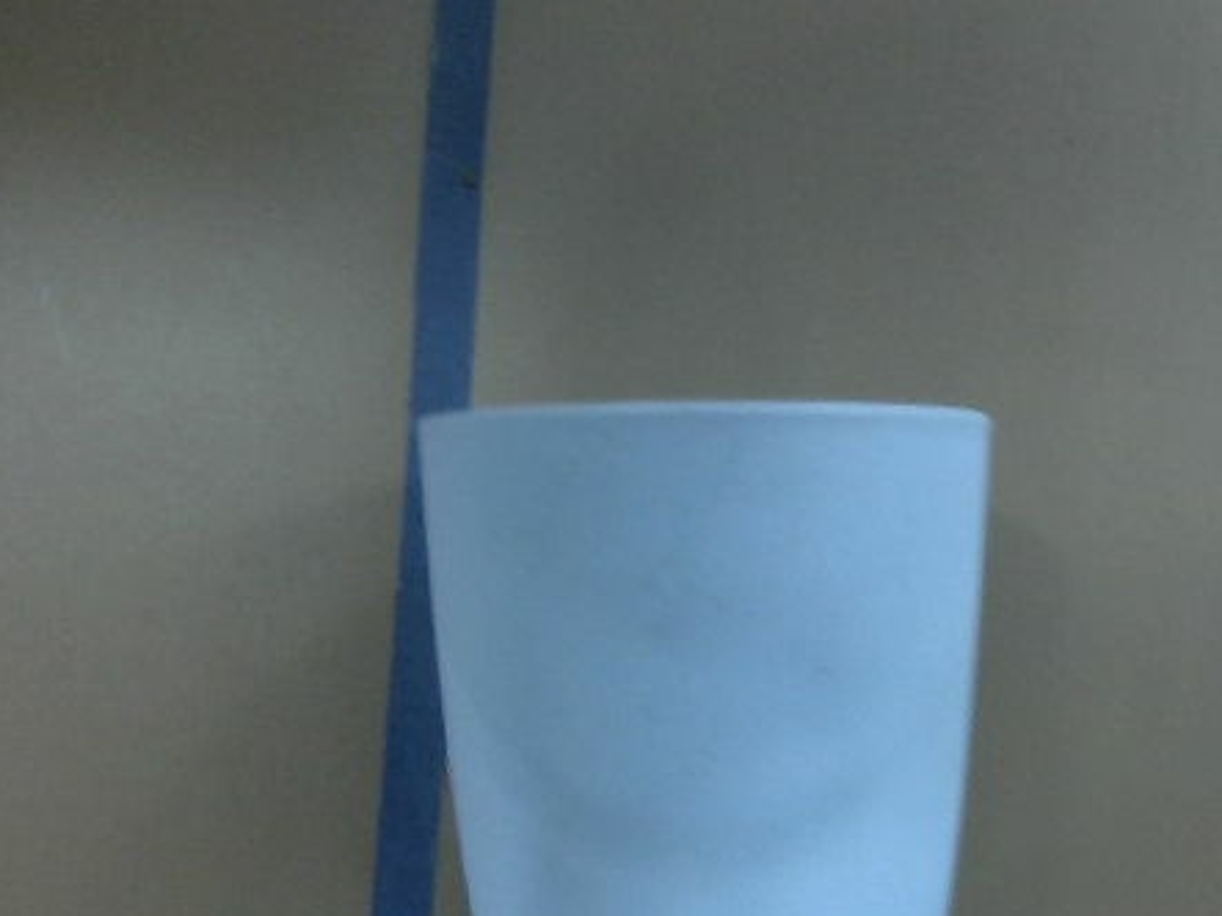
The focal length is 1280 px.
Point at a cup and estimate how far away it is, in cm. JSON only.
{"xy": [707, 608], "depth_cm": 14.6}
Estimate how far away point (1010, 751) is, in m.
0.23
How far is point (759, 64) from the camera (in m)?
0.22
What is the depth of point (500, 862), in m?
0.16
